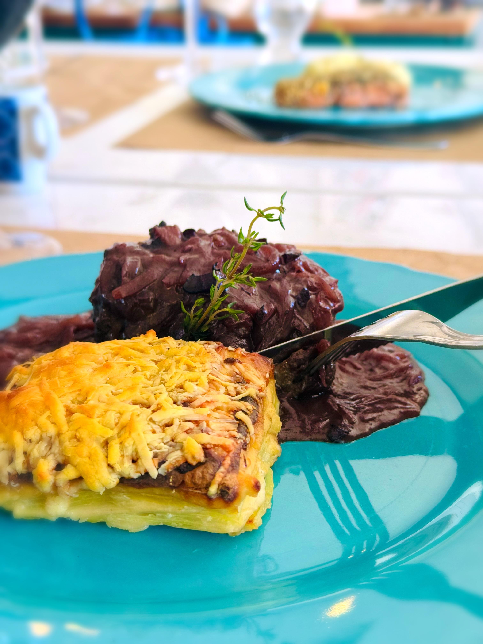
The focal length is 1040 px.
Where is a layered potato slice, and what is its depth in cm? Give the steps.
Location: (346, 84)
Endpoints: (275, 88), (410, 80)
Size in pixels = sqrt((410 - 275)^2 + (88 - 80)^2) = 135 px
True size ≈ 9.9 cm
Depth = focal length * true size / size in pixels = 1040 * 9.9 / 135 = 76.3 cm
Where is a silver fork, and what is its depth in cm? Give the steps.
Location: (317, 134)
Endpoints: (211, 117), (445, 148)
Size in pixels = sqrt((445 - 211)^2 + (148 - 117)^2) = 236 px
True size ≈ 16.6 cm
Depth = focal length * true size / size in pixels = 1040 * 16.6 / 236 = 73.2 cm
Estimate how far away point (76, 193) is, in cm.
67.1
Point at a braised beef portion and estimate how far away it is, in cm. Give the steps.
Location: (189, 278)
Endpoints: (96, 282), (342, 299)
Size in pixels = sqrt((342 - 96)^2 + (299 - 282)^2) = 247 px
True size ≈ 10.9 cm
Depth = focal length * true size / size in pixels = 1040 * 10.9 / 247 = 45.9 cm
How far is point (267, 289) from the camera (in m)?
0.46
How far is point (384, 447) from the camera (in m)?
0.44
